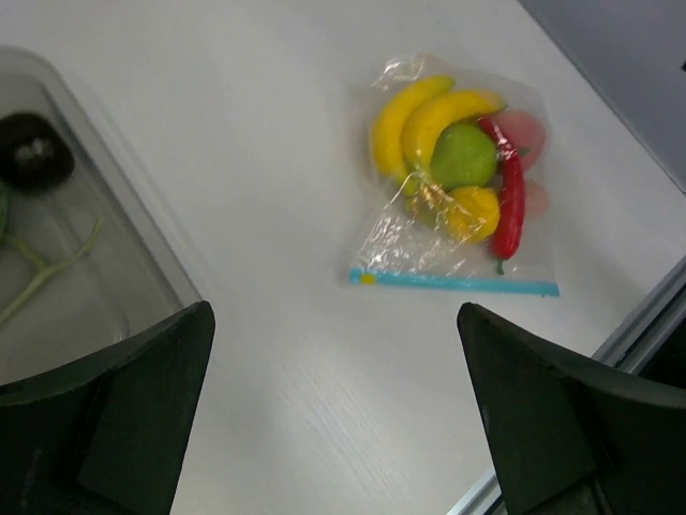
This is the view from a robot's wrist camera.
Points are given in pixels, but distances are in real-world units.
Distance, the point at (436, 124) to the point at (262, 49)? approx. 9.0in
Identify whichever of the point at (473, 370) and the point at (433, 291) lies farther from the camera. the point at (433, 291)
Which is nearest the camera out of the point at (262, 49) and the point at (81, 258)? the point at (81, 258)
Are the camera and the point at (436, 124) less than 30in apart? Write 1 for yes and 0 for no. 1
Can you tell me which is farther away, the point at (83, 207) or the point at (584, 344)? the point at (584, 344)
So how far is the point at (433, 291) from the point at (584, 344)? approx. 7.7in
